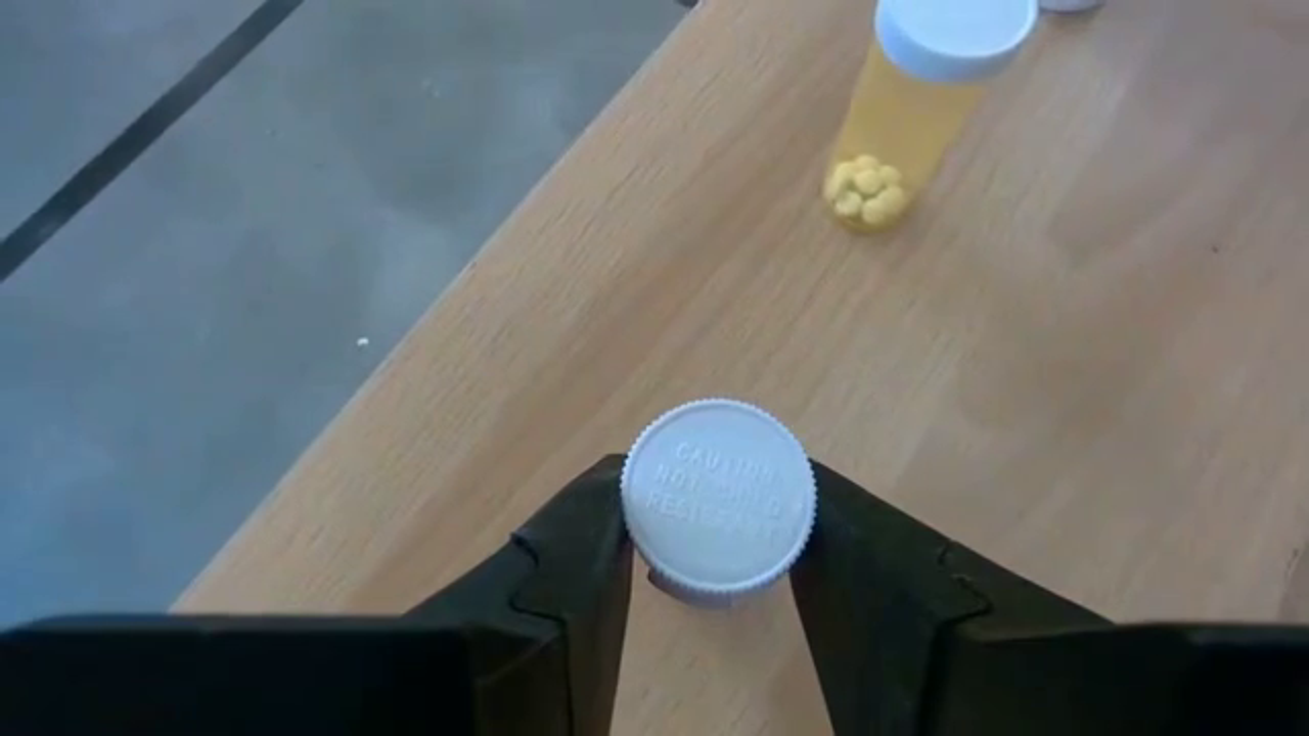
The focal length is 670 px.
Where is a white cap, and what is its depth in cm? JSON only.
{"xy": [720, 491], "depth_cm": 8.8}
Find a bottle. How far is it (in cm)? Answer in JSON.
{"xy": [948, 41], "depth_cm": 11.3}
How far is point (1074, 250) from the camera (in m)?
0.16
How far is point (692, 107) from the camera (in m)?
0.18
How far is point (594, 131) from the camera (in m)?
0.18
